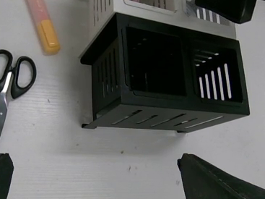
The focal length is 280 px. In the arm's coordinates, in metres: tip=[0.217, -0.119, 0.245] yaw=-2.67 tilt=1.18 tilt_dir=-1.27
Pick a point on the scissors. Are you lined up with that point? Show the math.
Scissors: pixel (3, 92)
Where the gripper would land if lowered straight down: (30, 184)
Gap right in the picture ≈ -0.043 m
Gap up in the picture ≈ 0.116 m
Picture right, in the arm's axes = (cos(yaw), sin(yaw)) = (cos(-2.67), sin(-2.67)) = (-0.891, -0.454)
Picture up, in the arm's axes = (-sin(yaw), cos(yaw)) = (0.454, -0.891)
Move = gap right × picture right + gap up × picture up = -0.043 × (-0.891, -0.454) + 0.116 × (0.454, -0.891) = (0.091, -0.084) m
New position = tip + move = (0.217, -0.119) + (0.091, -0.084) = (0.308, -0.203) m
Distance to move = √(0.091² + (-0.084)²) = 0.124 m
Lined up (within 0.02 m)? 0.124 ≥ 0.02, so no
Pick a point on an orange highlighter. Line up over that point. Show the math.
Orange highlighter: pixel (41, 16)
Where the gripper would land if lowered straight down: (30, 184)
Gap right in the picture ≈ -0.004 m
Gap up in the picture ≈ 0.233 m
Picture right, in the arm's axes = (cos(yaw), sin(yaw)) = (cos(-2.67), sin(-2.67)) = (-0.891, -0.454)
Picture up, in the arm's axes = (-sin(yaw), cos(yaw)) = (0.454, -0.891)
Move = gap right × picture right + gap up × picture up = -0.004 × (-0.891, -0.454) + 0.233 × (0.454, -0.891) = (0.109, -0.206) m
New position = tip + move = (0.217, -0.119) + (0.109, -0.206) = (0.326, -0.325) m
Distance to move = √(0.109² + (-0.206)²) = 0.233 m
Lined up before the move (within 0.02 m)? 0.233 ≥ 0.02, so no
